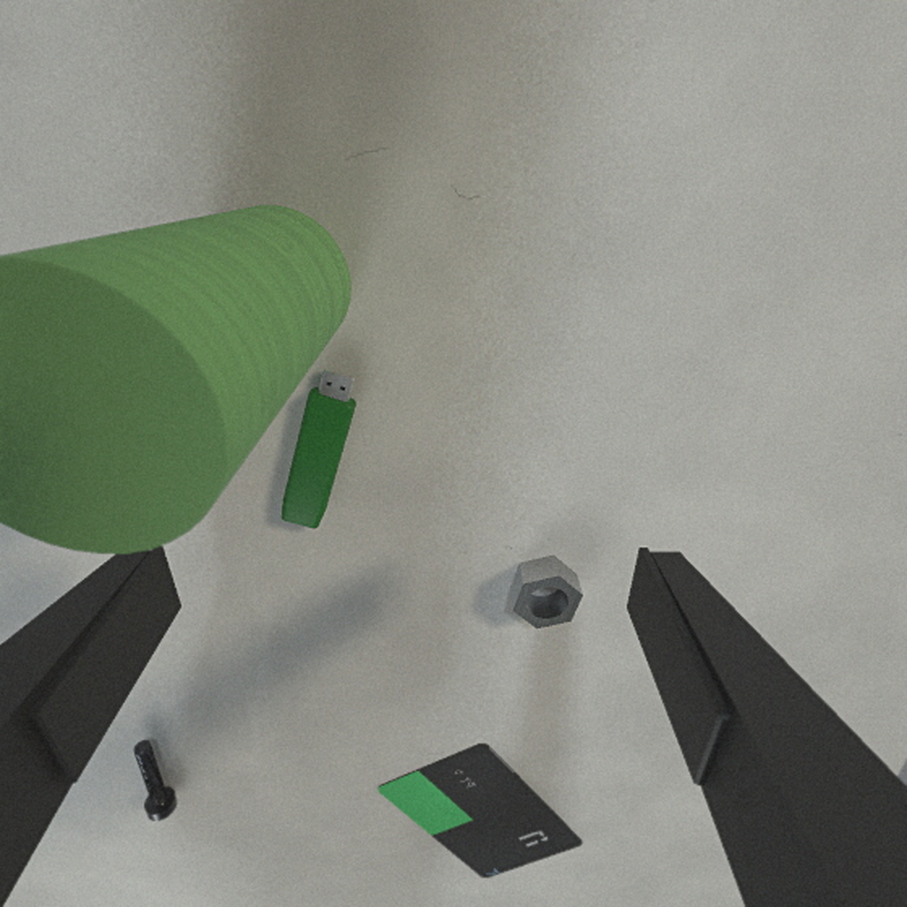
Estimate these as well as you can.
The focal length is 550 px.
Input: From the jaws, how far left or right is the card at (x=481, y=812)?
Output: Maybe 2.3cm to the right.
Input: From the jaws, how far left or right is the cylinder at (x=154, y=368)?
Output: Maybe 2.1cm to the left.
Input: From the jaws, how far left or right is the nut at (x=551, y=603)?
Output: Maybe 4.2cm to the right.
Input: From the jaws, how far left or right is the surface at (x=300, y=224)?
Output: Maybe 2.2cm to the left.
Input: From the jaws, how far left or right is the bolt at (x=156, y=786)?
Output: Maybe 10.6cm to the left.
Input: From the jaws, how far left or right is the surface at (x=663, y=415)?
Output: Maybe 6.8cm to the right.
